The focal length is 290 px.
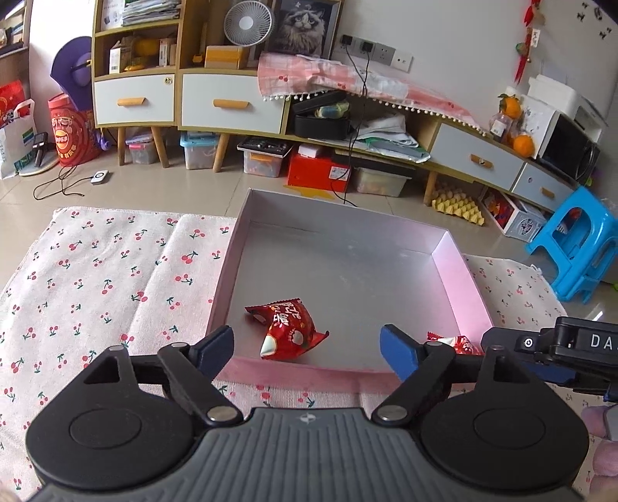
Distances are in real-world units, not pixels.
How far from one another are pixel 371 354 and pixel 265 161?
0.91 m

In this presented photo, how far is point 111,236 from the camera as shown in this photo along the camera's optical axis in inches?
10.70

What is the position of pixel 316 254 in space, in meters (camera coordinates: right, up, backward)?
(0.010, 0.009, -0.308)

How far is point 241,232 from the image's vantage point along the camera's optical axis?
0.882 ft

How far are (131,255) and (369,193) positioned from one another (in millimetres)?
975

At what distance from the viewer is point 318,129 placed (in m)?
0.88

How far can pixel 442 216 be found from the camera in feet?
3.59

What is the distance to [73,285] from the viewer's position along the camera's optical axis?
8.45 inches

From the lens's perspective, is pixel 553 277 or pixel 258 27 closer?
pixel 258 27

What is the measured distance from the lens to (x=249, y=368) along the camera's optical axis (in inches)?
6.78

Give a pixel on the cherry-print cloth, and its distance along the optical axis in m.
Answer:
(97, 278), 0.229 m

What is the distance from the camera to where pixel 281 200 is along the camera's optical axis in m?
0.30

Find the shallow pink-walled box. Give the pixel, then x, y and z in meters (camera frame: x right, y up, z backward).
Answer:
[460, 278], at (0.172, -0.018, -0.290)

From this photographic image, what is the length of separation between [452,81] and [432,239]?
3.539ft

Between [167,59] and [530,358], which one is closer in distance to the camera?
[530,358]

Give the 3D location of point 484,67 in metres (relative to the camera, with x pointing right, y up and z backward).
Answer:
(0.788, 0.866, -0.868)

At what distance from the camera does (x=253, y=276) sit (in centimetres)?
26.8

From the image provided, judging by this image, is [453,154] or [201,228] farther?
[453,154]

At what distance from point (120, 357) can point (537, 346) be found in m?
0.19
